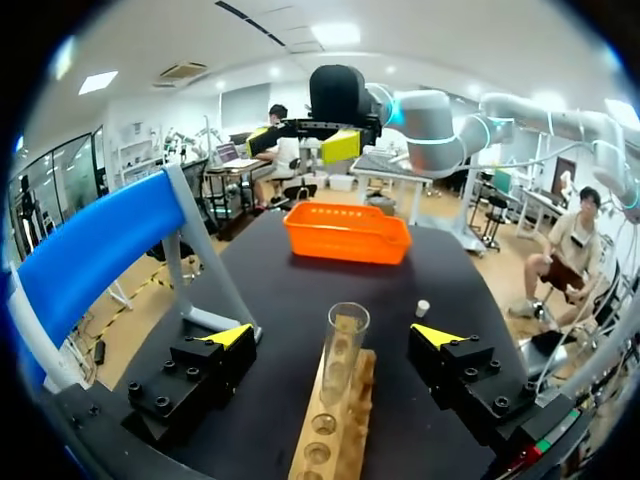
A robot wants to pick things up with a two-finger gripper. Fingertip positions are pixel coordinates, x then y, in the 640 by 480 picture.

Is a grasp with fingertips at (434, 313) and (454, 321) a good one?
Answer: No

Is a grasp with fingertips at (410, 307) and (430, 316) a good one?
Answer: Yes

